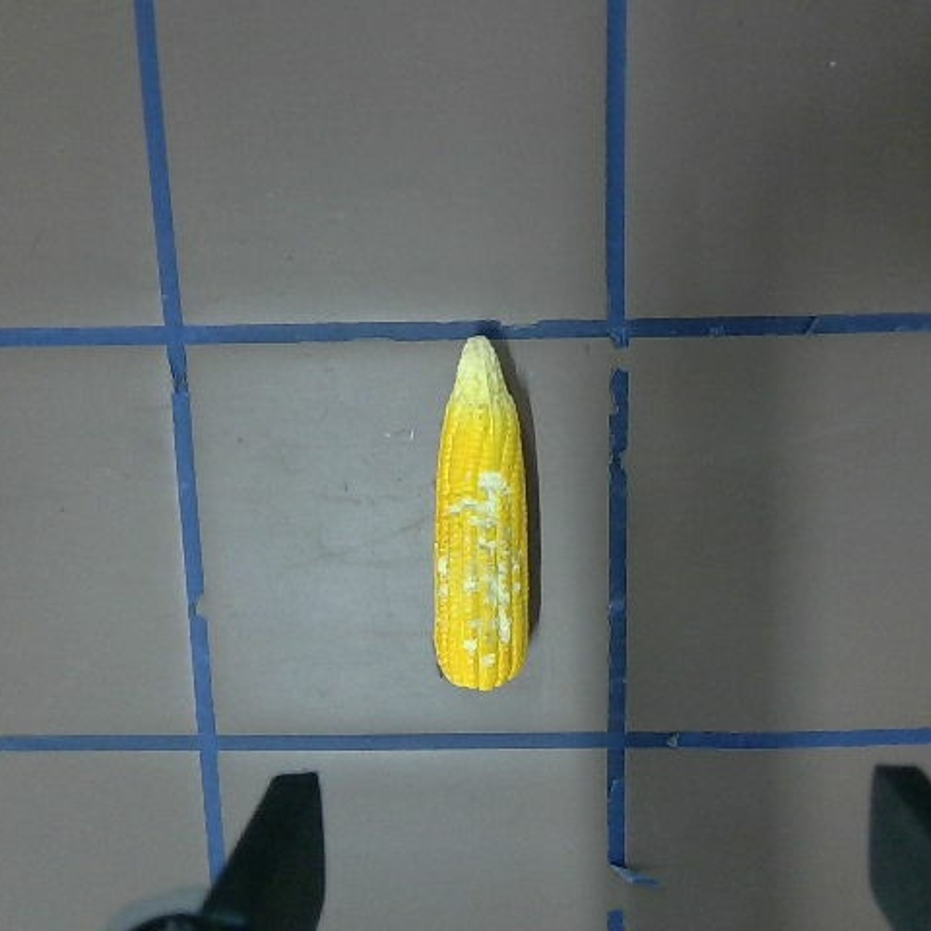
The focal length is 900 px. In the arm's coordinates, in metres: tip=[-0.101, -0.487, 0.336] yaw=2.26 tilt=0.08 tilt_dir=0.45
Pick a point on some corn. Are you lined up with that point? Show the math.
Corn: pixel (481, 485)
Where the gripper would land: (553, 461)
Error right in the image: about -0.037 m
Error up in the image: about -0.004 m
Image right, in the arm's axes = (cos(yaw), sin(yaw)) = (cos(2.26), sin(2.26)) = (-0.636, 0.772)
Image up, in the arm's axes = (-sin(yaw), cos(yaw)) = (-0.772, -0.636)
Move = error right * image right + error up * image up = -0.037 * (-0.636, 0.772) + (-0.004) * (-0.772, -0.636) = (0.027, -0.026) m
Target = tip + move = (-0.101, -0.487) + (0.027, -0.026) = (-0.074, -0.513) m
Length of the move = sqrt(0.027^2 + (-0.026)^2) = 0.037 m
Lined up (within 0.02 m)? 0.037 >= 0.02, so no
